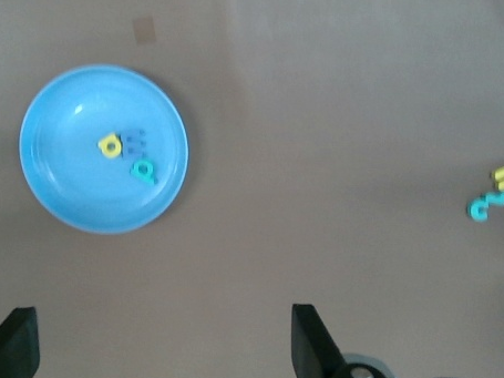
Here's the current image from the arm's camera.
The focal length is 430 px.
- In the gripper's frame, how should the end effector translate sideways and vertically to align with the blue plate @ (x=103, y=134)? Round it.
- 10 cm to the left; 5 cm up
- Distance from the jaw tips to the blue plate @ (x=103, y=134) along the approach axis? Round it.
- 36 cm
